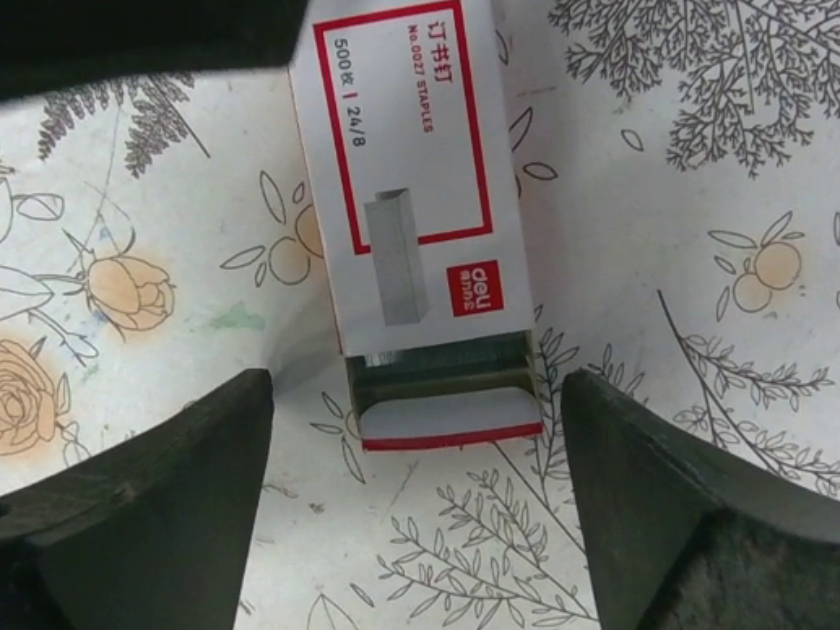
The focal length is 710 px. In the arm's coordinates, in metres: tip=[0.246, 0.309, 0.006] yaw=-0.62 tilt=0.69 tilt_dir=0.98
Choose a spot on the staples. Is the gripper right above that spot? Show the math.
Staples: pixel (445, 371)
Spot straight below the gripper: (415, 386)
Error right in the image ≈ 0.007 m
Error up in the image ≈ 0.004 m
Image right, in the arm's axes = (cos(yaw), sin(yaw)) = (cos(-0.62), sin(-0.62)) = (0.814, -0.581)
Image up, in the arm's axes = (-sin(yaw), cos(yaw)) = (0.581, 0.814)
Move = error right * image right + error up * image up = 0.007 * (0.814, -0.581) + 0.004 * (0.581, 0.814) = (0.008, -0.001) m
Goal = tip + move = (0.246, 0.309) + (0.008, -0.001) = (0.254, 0.308) m
Length of the move = sqrt(0.008^2 + (-0.001)^2) = 0.008 m
Lined up (within 0.02 m)? 0.008 < 0.02, so yes
